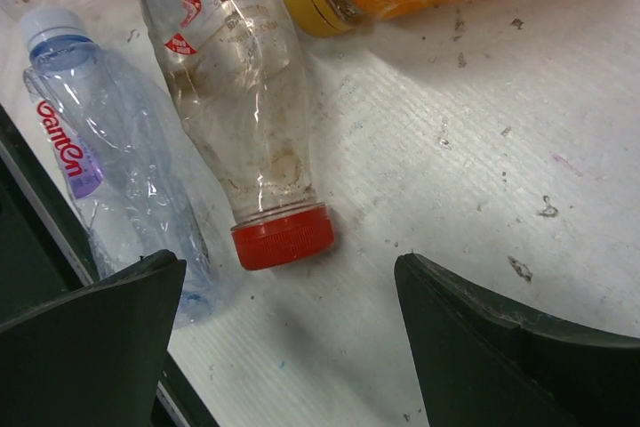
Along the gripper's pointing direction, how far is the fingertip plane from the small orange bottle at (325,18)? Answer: Around 0.068 m
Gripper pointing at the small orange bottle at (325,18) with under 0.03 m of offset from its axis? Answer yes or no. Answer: No
